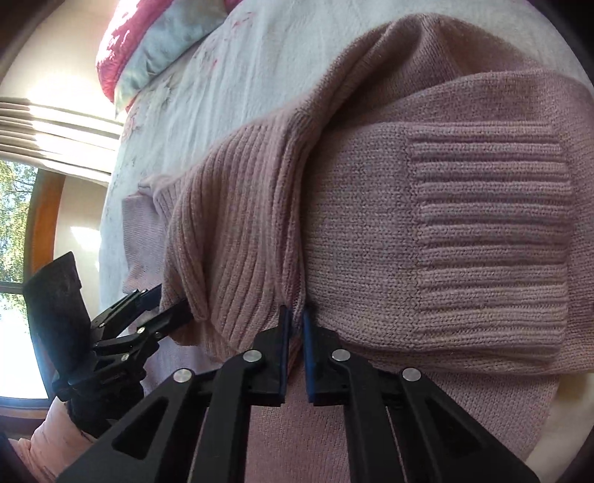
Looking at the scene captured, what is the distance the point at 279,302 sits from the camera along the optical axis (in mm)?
118

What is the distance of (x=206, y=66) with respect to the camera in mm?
241

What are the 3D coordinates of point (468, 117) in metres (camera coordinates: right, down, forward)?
(0.078, -0.061, 0.067)

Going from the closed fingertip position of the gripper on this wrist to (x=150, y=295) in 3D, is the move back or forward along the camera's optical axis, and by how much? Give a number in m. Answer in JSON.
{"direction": "forward", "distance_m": 0.056}

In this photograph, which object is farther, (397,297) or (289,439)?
(289,439)

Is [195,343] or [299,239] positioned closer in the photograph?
[299,239]

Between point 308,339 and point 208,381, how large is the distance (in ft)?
0.143

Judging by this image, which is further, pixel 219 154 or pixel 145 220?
pixel 145 220

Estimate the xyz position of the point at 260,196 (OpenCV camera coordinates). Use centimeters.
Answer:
(-1.9, -2.9, 11.6)

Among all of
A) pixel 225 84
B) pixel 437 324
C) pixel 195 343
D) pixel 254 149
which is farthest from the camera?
pixel 225 84

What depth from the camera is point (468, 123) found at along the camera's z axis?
6.6cm

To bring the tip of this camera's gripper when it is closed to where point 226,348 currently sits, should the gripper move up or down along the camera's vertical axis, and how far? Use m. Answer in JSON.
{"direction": "down", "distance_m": 0.033}

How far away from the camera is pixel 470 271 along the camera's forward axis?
0.071m

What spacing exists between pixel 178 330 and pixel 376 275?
155 mm

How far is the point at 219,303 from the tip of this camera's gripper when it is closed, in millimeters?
52

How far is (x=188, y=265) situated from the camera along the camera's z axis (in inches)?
5.55

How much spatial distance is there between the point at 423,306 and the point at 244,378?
73 mm

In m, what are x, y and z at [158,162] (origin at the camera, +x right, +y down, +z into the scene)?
(-0.227, -0.148, 0.302)

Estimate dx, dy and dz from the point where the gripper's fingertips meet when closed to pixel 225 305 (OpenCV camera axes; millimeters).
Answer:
(-46, -3, 7)

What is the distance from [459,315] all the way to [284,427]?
132 mm

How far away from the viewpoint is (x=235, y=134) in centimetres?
13.2

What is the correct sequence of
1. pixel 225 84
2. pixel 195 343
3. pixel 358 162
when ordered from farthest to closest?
1. pixel 225 84
2. pixel 195 343
3. pixel 358 162

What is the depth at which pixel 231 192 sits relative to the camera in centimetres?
13.1

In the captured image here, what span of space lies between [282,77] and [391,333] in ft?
0.678

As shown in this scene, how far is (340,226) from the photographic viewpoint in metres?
0.103

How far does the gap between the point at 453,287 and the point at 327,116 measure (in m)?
0.099

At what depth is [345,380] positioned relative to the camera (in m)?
0.067
